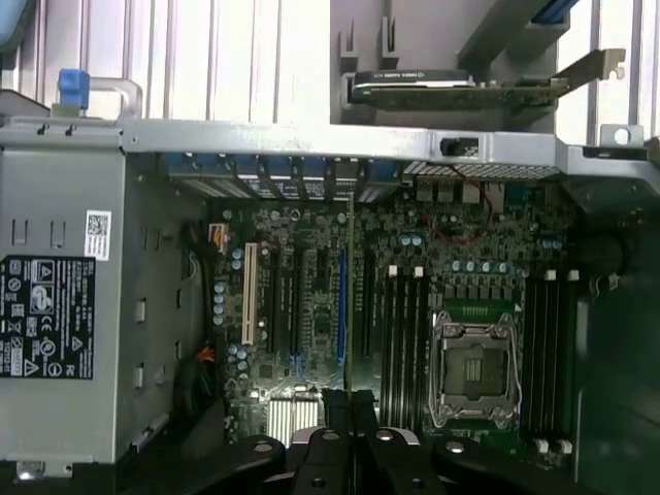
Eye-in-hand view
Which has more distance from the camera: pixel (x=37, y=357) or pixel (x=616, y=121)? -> Pixel (x=616, y=121).
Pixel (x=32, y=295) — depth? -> Somewhere near 8.2 inches.
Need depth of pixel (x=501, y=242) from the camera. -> About 14.1 inches from the camera.
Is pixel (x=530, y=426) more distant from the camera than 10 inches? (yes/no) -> yes
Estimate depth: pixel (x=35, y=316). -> 8.3 inches or so.
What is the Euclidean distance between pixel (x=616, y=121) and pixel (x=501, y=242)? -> Best guess: 6.6 inches.
